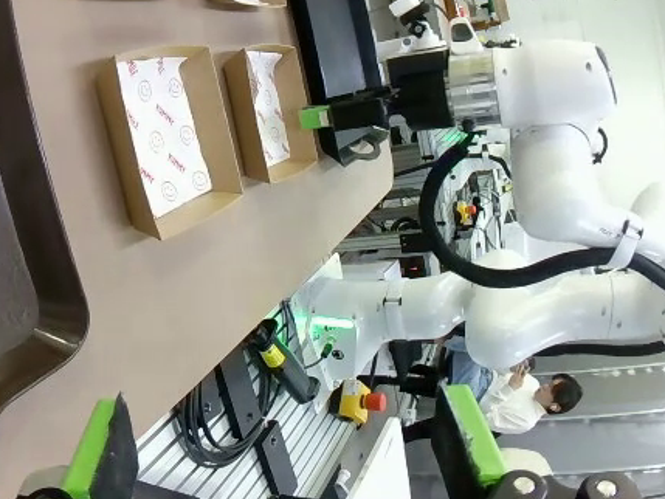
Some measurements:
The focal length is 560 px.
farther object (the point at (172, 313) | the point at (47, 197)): The point at (172, 313)
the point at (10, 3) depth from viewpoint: 27.6 centimetres
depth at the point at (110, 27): 39.7 centimetres
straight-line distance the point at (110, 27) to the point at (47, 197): 16.9 centimetres
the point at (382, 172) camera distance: 101.3 centimetres
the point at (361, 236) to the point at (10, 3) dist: 241.2 centimetres
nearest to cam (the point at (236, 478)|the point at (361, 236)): The point at (236, 478)
